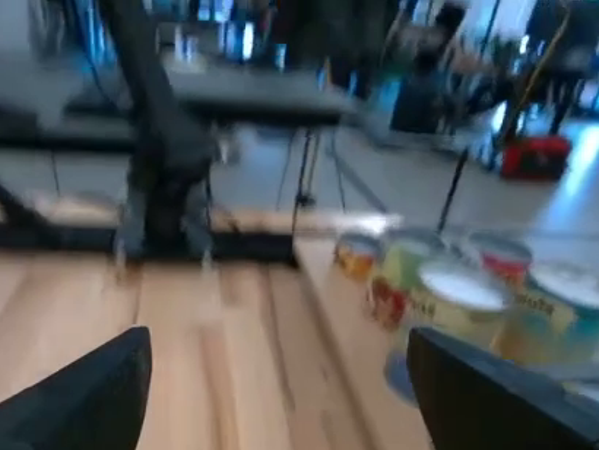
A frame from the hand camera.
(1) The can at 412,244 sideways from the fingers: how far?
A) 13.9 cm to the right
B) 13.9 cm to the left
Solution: A)
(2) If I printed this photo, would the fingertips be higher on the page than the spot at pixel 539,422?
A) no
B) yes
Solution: B)
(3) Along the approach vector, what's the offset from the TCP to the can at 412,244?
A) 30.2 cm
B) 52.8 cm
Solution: A)
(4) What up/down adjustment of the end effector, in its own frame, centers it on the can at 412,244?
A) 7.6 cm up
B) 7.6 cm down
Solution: B)
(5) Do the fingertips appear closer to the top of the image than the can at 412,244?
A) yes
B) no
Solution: B)
